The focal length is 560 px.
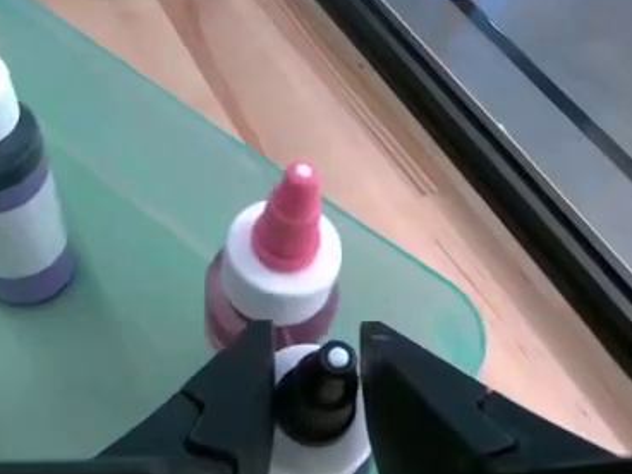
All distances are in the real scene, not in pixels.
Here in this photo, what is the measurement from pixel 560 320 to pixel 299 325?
0.539 feet

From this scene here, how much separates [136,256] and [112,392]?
5.8 centimetres

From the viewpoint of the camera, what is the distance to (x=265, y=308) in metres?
0.122

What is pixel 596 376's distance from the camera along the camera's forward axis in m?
0.237

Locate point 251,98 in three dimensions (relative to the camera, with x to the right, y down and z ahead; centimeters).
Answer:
(-3.4, -7.2, 29.0)

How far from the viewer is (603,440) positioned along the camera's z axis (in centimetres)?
22.1

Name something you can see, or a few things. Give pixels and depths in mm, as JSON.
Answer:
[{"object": "pink-tipped bottle", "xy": [277, 263], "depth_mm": 119}]

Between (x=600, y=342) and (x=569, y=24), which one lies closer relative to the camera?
(x=600, y=342)

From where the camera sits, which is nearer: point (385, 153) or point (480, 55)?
point (385, 153)

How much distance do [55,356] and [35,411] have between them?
21 millimetres

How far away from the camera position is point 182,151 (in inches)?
10.27

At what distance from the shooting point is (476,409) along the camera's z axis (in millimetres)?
70

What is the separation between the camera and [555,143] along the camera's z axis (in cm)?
166.3

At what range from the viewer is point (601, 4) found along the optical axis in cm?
216.0

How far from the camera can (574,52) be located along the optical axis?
6.387ft

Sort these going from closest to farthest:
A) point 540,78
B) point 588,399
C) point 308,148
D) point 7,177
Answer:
1. point 7,177
2. point 588,399
3. point 308,148
4. point 540,78

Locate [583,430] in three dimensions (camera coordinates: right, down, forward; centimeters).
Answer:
(10.2, 7.5, 22.2)

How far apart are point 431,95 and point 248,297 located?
0.671 feet
